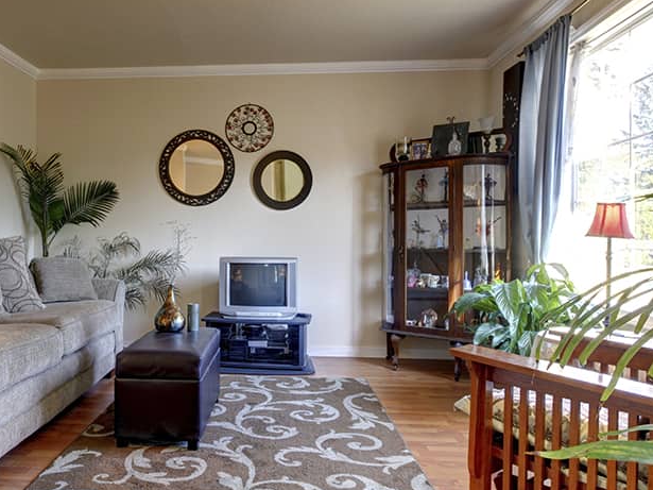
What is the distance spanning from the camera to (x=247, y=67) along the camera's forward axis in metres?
4.44

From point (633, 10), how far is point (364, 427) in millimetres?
2444

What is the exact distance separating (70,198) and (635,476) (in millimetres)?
4010

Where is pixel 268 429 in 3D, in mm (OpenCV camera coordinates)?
(-312, 918, 2791)

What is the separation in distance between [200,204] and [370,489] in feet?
9.29

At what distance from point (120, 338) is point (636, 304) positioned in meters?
3.10

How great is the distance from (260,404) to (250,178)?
1985 millimetres

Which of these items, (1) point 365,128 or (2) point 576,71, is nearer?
(2) point 576,71

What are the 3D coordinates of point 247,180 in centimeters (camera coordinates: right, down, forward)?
(-67, -53, 451)

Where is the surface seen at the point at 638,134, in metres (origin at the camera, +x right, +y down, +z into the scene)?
(1.50, -0.56, 3.09)

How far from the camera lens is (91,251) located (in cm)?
439

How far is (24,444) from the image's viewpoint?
2434mm

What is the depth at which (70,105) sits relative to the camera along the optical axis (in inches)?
172

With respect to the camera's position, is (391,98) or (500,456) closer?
(500,456)

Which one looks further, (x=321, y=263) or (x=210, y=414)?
(x=321, y=263)

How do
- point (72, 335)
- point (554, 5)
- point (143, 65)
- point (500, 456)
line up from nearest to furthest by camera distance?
point (500, 456) → point (72, 335) → point (554, 5) → point (143, 65)

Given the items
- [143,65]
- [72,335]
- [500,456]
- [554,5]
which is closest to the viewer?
[500,456]

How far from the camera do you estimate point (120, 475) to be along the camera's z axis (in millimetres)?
2175

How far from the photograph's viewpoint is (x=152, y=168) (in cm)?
444

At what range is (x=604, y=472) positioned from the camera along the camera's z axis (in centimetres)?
169

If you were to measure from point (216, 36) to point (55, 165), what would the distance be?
1796mm

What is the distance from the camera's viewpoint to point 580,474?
1737 millimetres

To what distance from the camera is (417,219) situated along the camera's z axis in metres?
4.23
